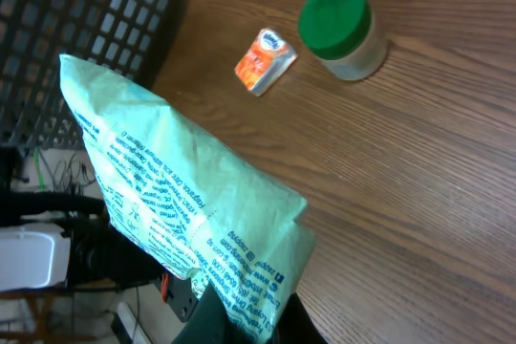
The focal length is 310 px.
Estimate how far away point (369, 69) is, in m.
0.323
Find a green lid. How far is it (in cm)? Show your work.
Pixel: (333, 19)
Edges: (299, 30), (368, 30)
Apparent size = 368 − 299 = 69 px
Actual size ≈ 6.3 cm
Distance from the camera = focal length × actual size ÷ apparent size = 310 × 6.3 ÷ 69 = 28.3 cm
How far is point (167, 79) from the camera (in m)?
0.559
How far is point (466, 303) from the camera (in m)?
0.258
